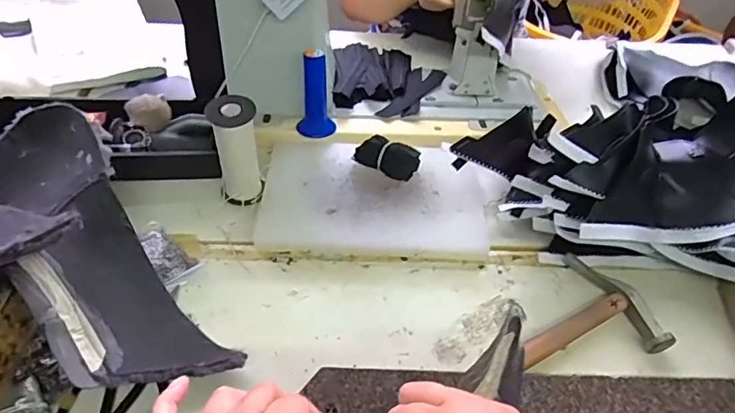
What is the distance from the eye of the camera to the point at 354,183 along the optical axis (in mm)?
740

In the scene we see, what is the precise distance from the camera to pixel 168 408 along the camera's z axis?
1.001 feet

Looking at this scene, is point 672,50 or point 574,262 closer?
point 574,262

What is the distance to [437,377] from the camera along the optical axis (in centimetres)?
56.7

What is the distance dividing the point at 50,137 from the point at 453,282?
538 mm

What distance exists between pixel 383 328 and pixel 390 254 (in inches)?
4.06

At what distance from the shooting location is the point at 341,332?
0.610 metres

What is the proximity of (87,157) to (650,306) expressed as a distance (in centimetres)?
68.8

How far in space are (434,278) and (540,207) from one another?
0.165 m

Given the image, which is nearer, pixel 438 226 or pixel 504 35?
pixel 438 226

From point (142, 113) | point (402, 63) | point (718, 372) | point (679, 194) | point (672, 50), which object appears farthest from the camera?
point (672, 50)

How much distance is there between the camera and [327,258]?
0.676m

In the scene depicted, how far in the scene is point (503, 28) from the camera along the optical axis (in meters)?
0.828

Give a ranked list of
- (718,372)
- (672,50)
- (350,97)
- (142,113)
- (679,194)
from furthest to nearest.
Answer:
(672,50), (350,97), (142,113), (679,194), (718,372)

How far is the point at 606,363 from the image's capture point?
2.015 ft

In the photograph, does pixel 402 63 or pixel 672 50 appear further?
pixel 672 50

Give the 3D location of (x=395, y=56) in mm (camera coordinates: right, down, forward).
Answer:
(52, -283, 1003)

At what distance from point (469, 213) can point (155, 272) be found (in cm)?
40.1

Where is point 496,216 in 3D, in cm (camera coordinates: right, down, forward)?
(17.7, 1.3, 72.7)

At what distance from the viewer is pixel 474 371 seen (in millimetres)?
352

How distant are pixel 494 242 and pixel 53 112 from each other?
59.3cm

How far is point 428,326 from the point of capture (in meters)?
0.616

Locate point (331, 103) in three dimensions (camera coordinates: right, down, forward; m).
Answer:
(-0.058, -0.164, 0.848)
